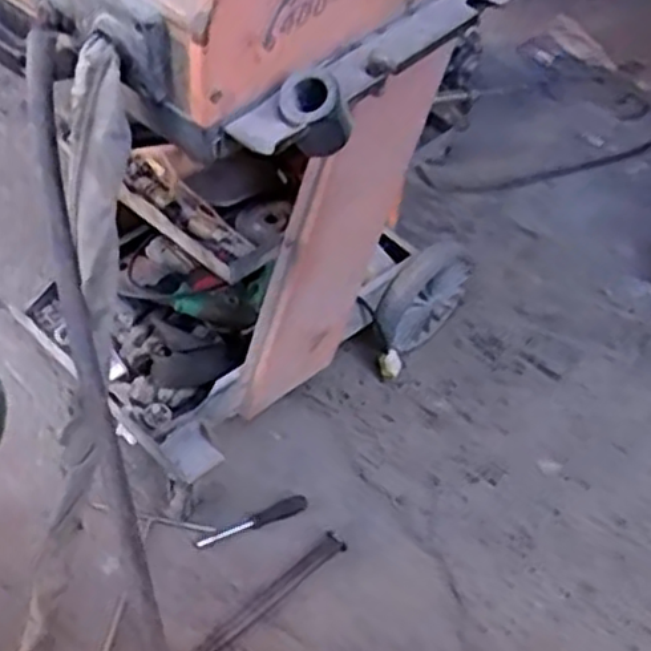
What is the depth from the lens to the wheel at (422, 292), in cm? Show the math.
Opposite edges: (457, 244), (388, 349)
Actual span across the view ~ 19.3 cm
Span in pixels = sqrt((457 - 388)**2 + (349 - 244)**2) = 126 px
Focal length ~ 870 px
Distance = focal length * actual span / span in pixels = 870 * 19.3 / 126 = 133.3 cm
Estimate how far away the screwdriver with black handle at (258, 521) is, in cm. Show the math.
Opposite edges: (194, 543), (307, 501)
Actual span across the view ~ 16.9 cm
Span in pixels = sqrt((307 - 194)**2 + (543 - 501)**2) = 121 px
Distance = focal length * actual span / span in pixels = 870 * 16.9 / 121 = 121.5 cm
